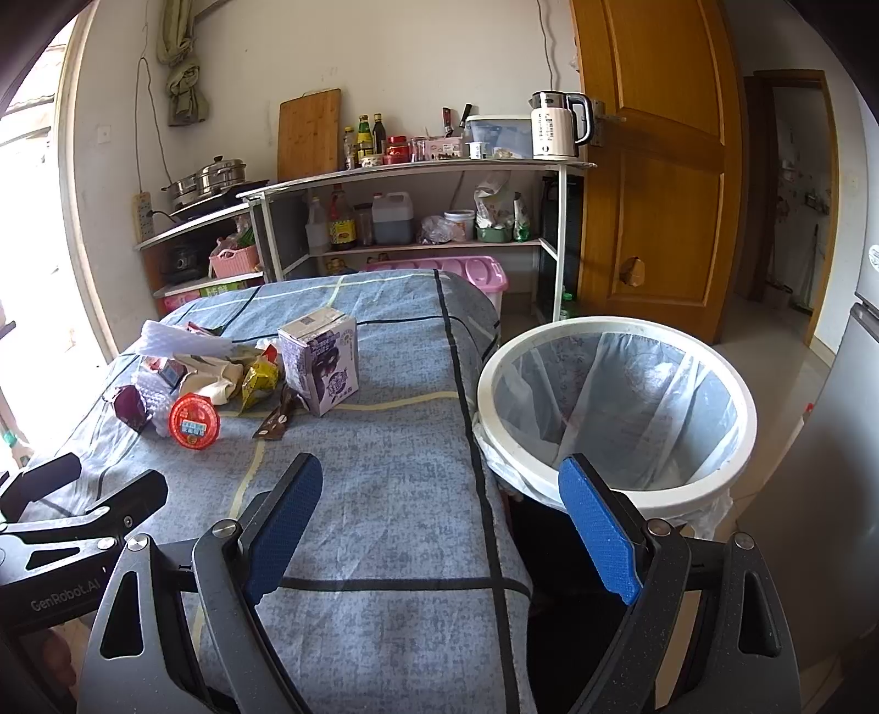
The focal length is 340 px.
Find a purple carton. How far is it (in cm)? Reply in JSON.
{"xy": [320, 364], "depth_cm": 24.0}
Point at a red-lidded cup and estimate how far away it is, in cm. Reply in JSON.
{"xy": [194, 422], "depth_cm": 22.3}
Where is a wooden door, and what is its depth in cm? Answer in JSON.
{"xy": [653, 182], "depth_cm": 91.5}
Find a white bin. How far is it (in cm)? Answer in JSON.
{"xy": [613, 409], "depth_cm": 34.9}
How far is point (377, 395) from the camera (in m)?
0.282
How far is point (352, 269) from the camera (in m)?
1.424
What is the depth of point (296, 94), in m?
1.057
